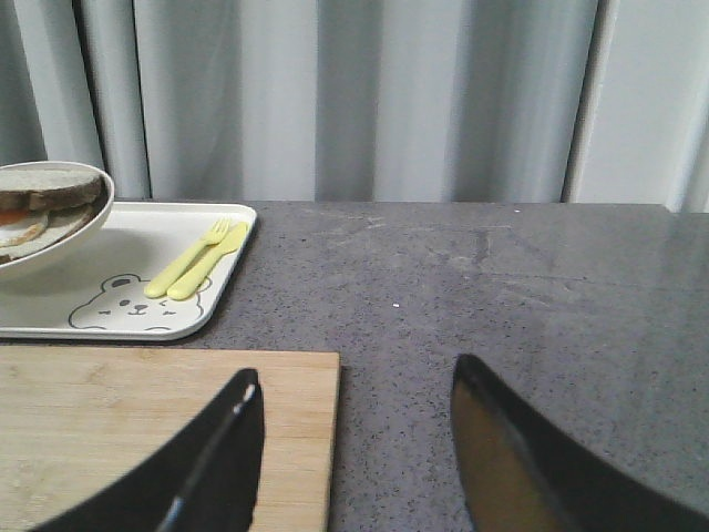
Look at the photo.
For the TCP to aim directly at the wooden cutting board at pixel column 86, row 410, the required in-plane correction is 18 cm left and 15 cm down.
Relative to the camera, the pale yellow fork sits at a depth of 51 cm.
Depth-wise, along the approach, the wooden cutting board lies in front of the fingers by 20 cm.
